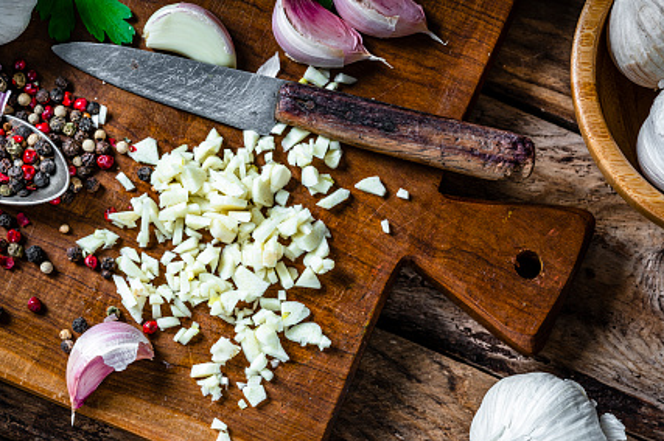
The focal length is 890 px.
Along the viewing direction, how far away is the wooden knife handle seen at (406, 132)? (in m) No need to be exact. 0.36 m
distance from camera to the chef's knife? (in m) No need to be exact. 0.37 m
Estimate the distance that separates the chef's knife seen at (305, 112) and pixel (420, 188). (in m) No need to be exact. 0.06 m
